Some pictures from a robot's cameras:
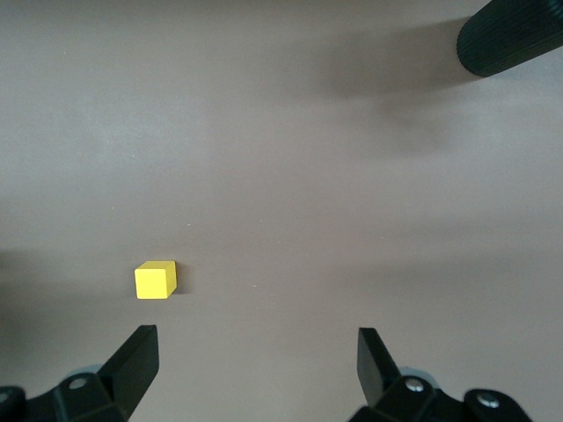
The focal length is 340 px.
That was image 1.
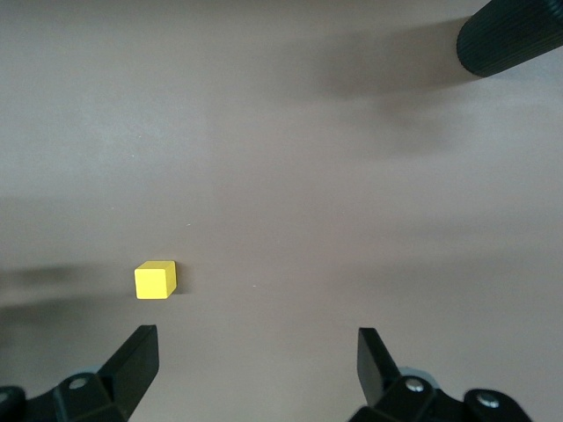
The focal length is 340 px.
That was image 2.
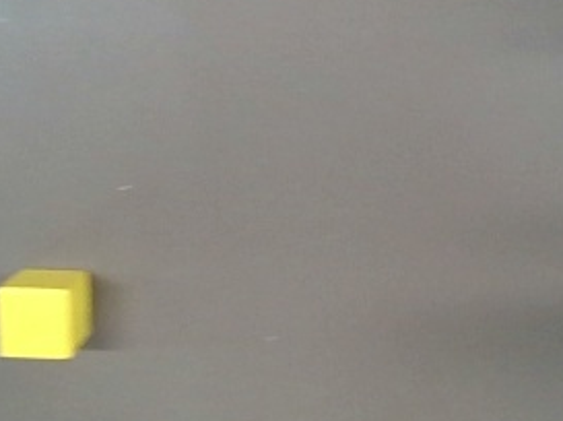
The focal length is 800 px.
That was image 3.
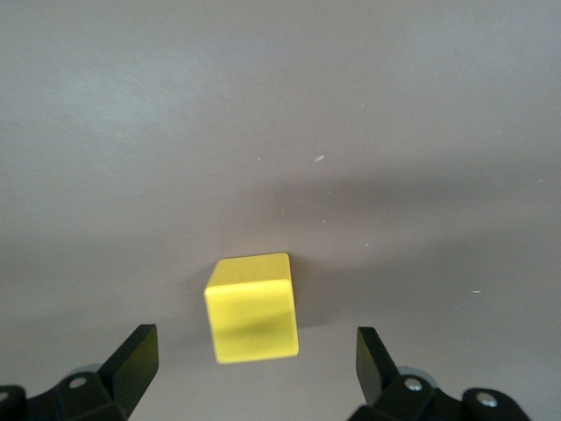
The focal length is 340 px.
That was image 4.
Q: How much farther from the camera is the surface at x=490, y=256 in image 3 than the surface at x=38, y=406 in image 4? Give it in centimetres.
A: 47.0 cm
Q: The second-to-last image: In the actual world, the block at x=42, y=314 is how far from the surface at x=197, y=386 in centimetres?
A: approx. 13.0 cm
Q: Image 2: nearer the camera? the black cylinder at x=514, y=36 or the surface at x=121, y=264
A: the black cylinder at x=514, y=36
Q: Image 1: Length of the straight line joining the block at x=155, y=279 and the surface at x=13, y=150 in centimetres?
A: approx. 32.2 cm
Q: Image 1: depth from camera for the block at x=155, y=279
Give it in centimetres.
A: approx. 52.9 cm
